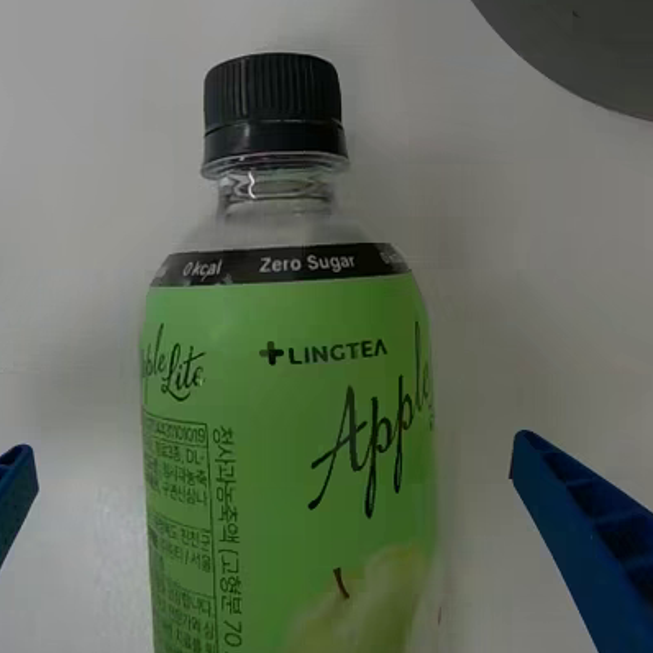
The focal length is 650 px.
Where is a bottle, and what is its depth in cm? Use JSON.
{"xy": [296, 483], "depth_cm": 11.3}
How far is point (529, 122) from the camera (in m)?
0.178
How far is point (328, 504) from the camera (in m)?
0.113
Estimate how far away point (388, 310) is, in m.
0.121
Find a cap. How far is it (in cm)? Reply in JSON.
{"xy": [271, 109], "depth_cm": 13.1}
